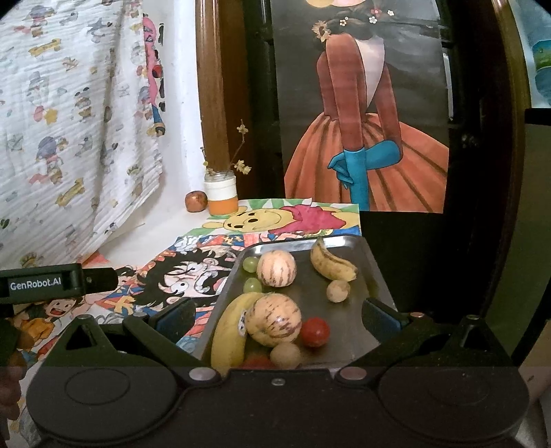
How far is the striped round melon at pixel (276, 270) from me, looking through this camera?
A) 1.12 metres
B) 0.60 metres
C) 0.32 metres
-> C
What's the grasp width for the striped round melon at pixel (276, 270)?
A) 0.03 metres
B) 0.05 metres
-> B
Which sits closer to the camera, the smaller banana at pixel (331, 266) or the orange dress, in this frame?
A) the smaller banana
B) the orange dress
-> A
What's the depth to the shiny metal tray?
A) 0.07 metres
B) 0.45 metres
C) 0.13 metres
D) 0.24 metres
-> D
